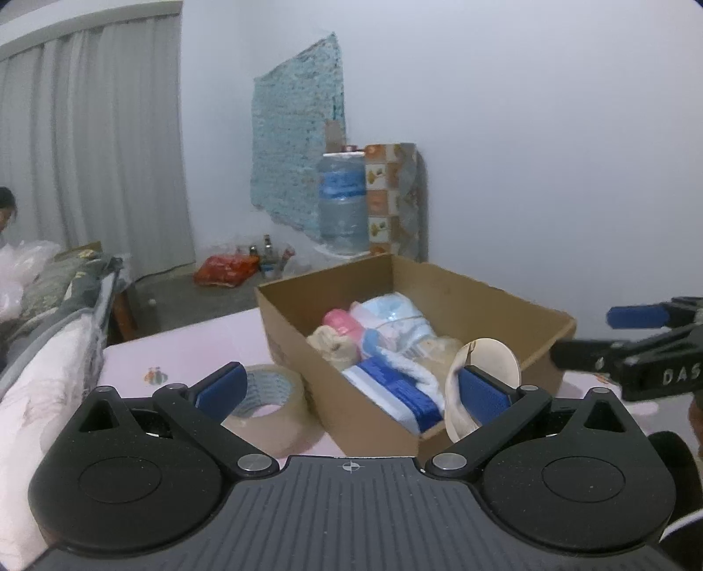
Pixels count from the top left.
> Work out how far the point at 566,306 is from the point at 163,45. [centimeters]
333.9 centimeters
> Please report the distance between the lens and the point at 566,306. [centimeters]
82.8 centimeters
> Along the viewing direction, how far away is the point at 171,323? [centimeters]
161.9 centimeters
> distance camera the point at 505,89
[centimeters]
78.1 centimeters
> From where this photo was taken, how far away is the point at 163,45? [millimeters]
1903 millimeters
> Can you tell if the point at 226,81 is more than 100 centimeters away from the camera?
Yes
